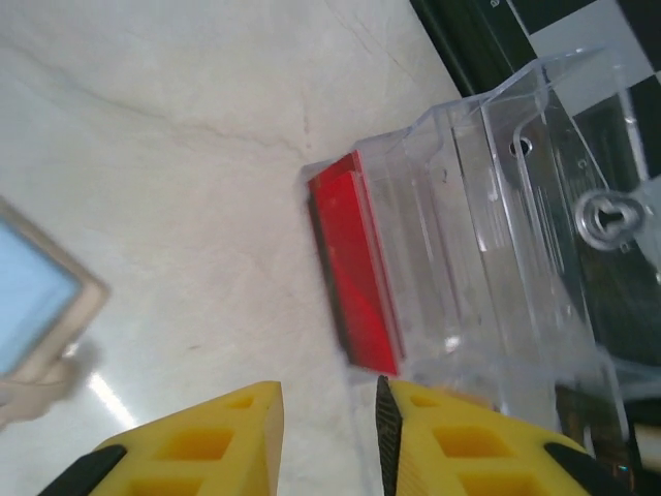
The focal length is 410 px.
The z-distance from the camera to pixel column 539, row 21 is 0.173 metres.
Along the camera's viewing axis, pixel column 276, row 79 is 0.213 metres out.
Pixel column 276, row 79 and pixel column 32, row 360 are 0.191 metres apart.
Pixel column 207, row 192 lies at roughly 0.212 metres from the camera.
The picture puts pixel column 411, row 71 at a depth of 0.212 metres.
